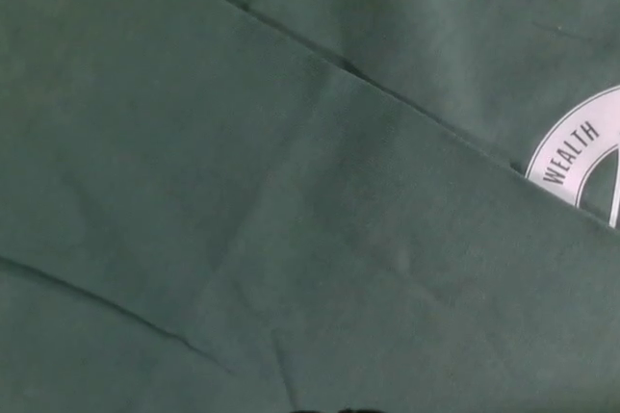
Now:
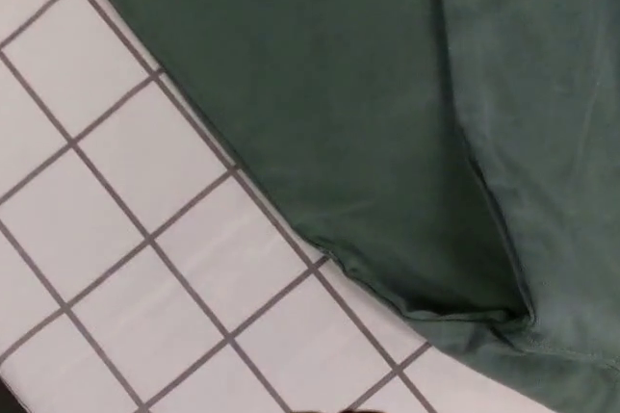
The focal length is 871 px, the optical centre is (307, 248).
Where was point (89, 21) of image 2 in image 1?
out of view
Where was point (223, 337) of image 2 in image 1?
out of view
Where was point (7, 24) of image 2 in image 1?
out of view
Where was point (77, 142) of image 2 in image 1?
out of view
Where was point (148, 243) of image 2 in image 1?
out of view
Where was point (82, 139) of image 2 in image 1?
out of view
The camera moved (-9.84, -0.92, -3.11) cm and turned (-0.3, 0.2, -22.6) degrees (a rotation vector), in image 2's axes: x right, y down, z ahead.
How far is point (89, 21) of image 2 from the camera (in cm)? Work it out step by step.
Match in image 1: out of view, so can't triangulate
Estimated depth ≈ 33.6 cm
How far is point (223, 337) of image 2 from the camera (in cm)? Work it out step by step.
Match in image 1: out of view, so can't triangulate
Estimated depth ≈ 31.9 cm
